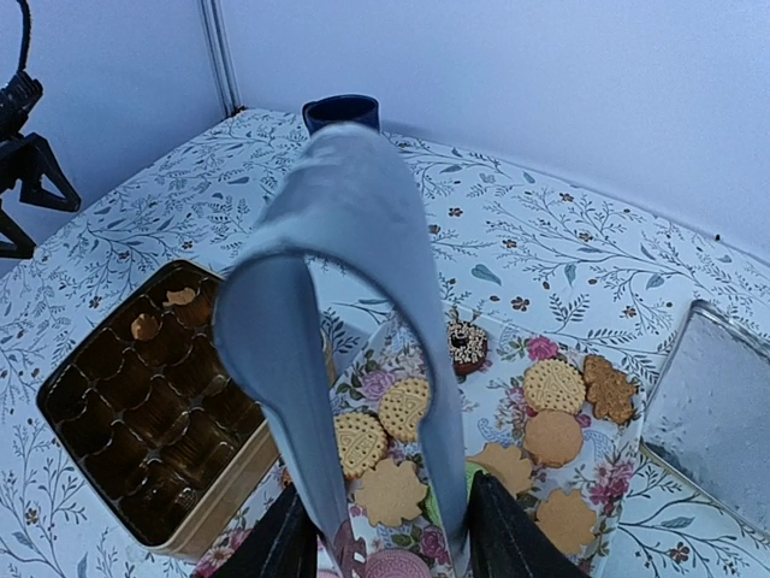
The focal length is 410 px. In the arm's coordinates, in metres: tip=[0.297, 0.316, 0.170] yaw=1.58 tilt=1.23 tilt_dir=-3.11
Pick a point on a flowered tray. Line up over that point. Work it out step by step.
Flowered tray: pixel (496, 412)
Where the gripper would land: (406, 562)
Error right in the picture: about 0.066 m
Error up in the picture: about 0.101 m
Picture right, in the arm's axes = (cos(yaw), sin(yaw)) = (cos(1.58), sin(1.58)) = (-0.009, 1.000)
Picture up, in the arm's axes = (-sin(yaw), cos(yaw)) = (-1.000, -0.009)
Move = error right * picture right + error up * picture up = 0.066 * (-0.009, 1.000) + 0.101 * (-1.000, -0.009) = (-0.102, 0.065) m
Target = tip + move = (0.297, 0.316) + (-0.102, 0.065) = (0.195, 0.381) m
Distance to move = sqrt((-0.102)^2 + 0.065^2) = 0.121 m
Lined up already (within 0.02 m)? 0.121 >= 0.02, so no
